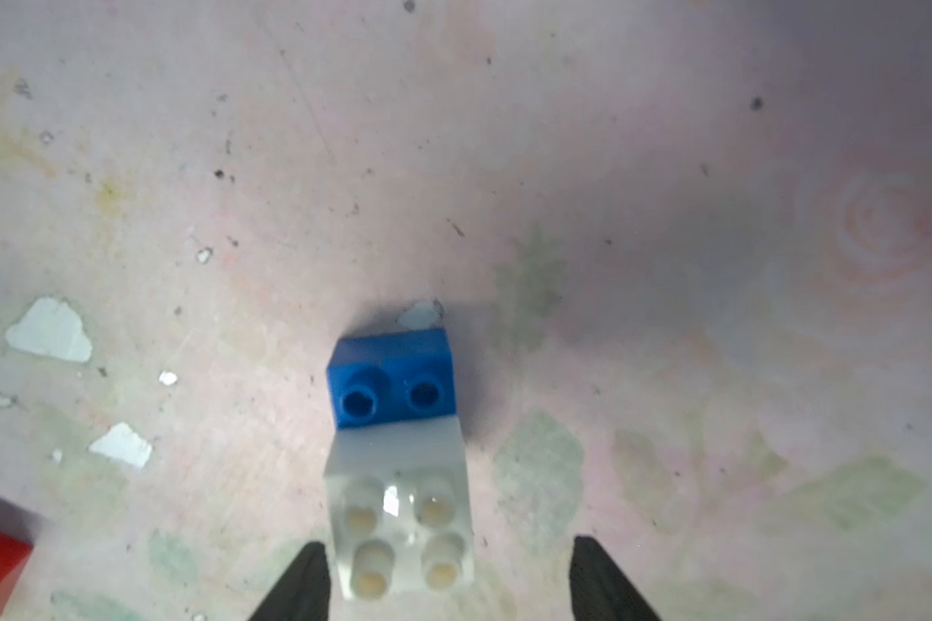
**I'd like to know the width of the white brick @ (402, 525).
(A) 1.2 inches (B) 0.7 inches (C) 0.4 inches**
(A)

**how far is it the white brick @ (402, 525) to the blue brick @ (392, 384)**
1.2 inches.

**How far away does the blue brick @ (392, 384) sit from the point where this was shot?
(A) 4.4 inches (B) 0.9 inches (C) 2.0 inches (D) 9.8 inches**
(A)

